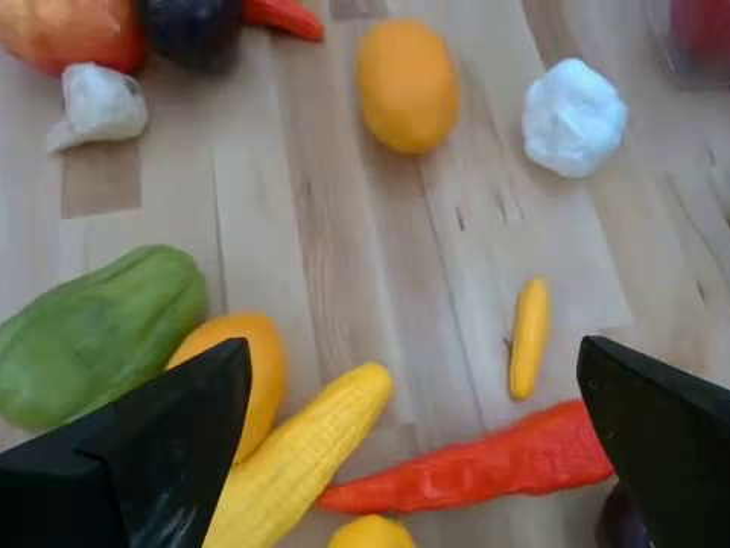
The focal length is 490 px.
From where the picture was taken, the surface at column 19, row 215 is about 28 centimetres away.
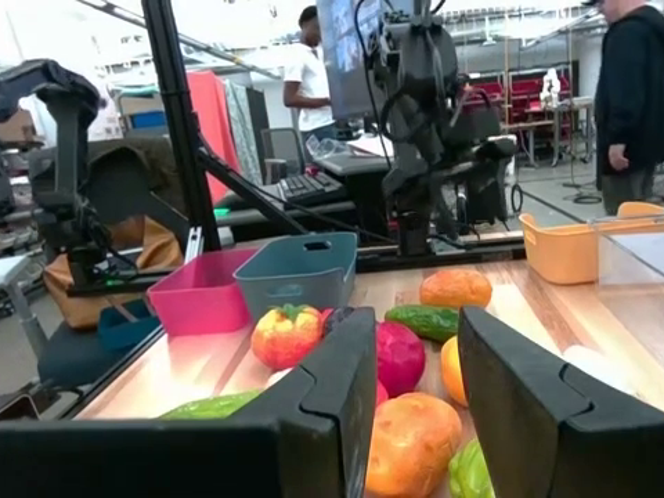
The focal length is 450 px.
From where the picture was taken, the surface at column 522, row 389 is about 7 centimetres away.
